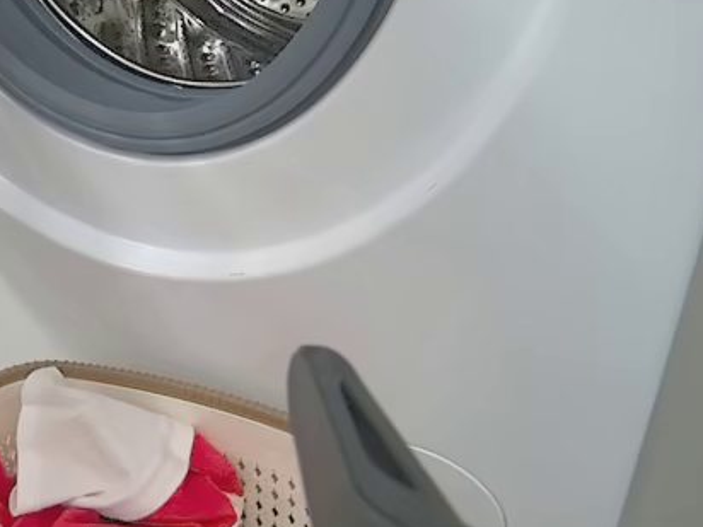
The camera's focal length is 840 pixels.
Question: How much depth separates the surface at x=536, y=289 from the surface at x=57, y=389?
A. 29 mm
B. 55 mm
C. 103 mm
D. 16 mm
Answer: C

Question: How much depth separates the surface at x=683, y=292 from the surface at x=668, y=403?
A. 799 mm
B. 358 mm
C. 1193 mm
D. 535 mm
Answer: B

Question: How much depth separates the surface at x=642, y=162 from the surface at x=244, y=169?
A. 191 mm
B. 736 mm
C. 375 mm
D. 98 mm
Answer: D

Question: What distance is the surface at x=459, y=195 from the camera at?
A. 132 mm
B. 243 mm
C. 446 mm
D. 72 mm
Answer: C

Question: What's the 3D distance the surface at x=642, y=162 to the surface at x=459, y=195?
A. 78 mm
B. 51 mm
C. 34 mm
Answer: A

Question: What's the spatial distance between the surface at x=536, y=289 and the surface at x=668, y=403?
A. 222 mm
B. 390 mm
Answer: B

